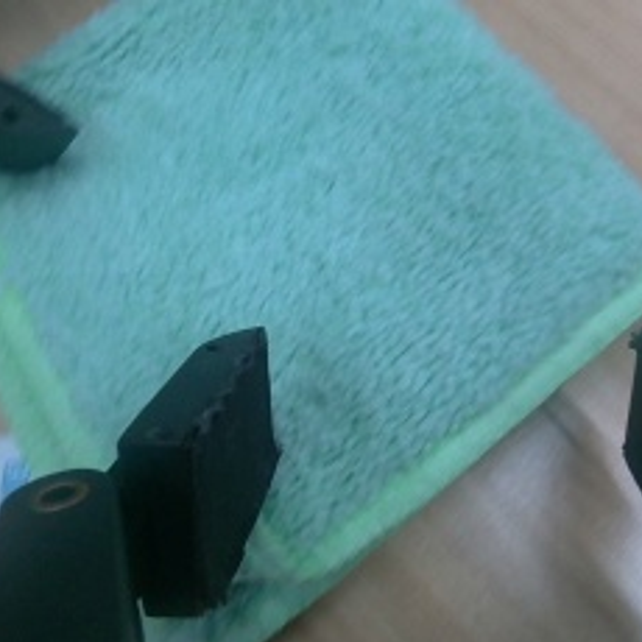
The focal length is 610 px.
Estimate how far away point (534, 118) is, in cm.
12.1
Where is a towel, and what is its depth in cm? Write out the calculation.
Position in the image: (327, 182)
Endpoints: (24, 452), (512, 56)
Size in the image = √((512 - 24)² + (452 - 56)²) = 628 px
Actual size ≈ 12.0 cm
Distance from the camera = focal length × actual size / size in the image = 610 × 12.0 / 628 = 11.7 cm
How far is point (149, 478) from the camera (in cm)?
6.4
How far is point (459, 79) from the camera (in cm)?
12.6
